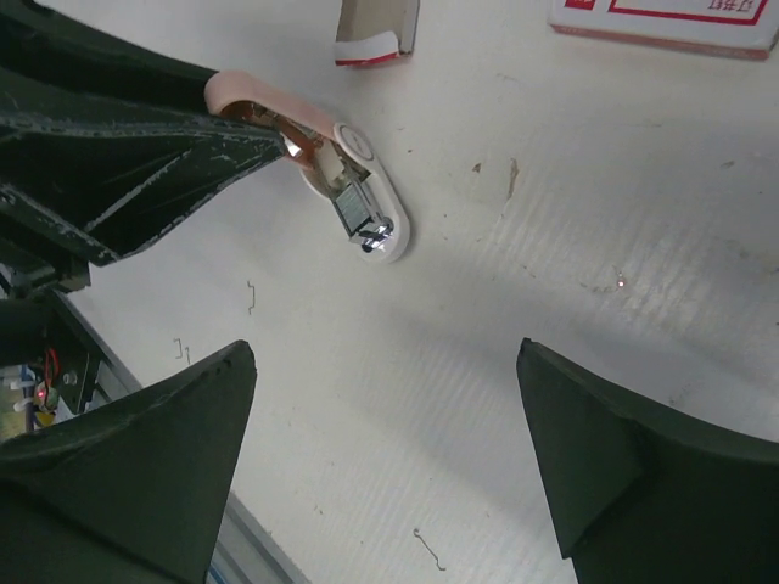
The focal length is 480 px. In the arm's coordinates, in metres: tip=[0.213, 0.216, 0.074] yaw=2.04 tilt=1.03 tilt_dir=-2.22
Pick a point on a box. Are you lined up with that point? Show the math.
Box: at (377, 29)
Going straight down, the gripper lands at: (472, 337)
Offset right in the picture ≈ -0.046 m
Offset up in the picture ≈ 0.143 m
Picture right, in the arm's axes = (cos(yaw), sin(yaw)) = (cos(2.04), sin(2.04)) = (-0.452, 0.892)
Picture up, in the arm's axes = (-sin(yaw), cos(yaw)) = (-0.892, -0.452)
Move = offset right × picture right + offset up × picture up = -0.046 × (-0.452, 0.892) + 0.143 × (-0.892, -0.452) = (-0.107, -0.106) m
Target = tip + move = (0.213, 0.216) + (-0.107, -0.106) = (0.106, 0.110) m
Length of the move = √((-0.107)² + (-0.106)²) = 0.151 m
Lined up (within 0.02 m)? 0.151 ≥ 0.02, so no
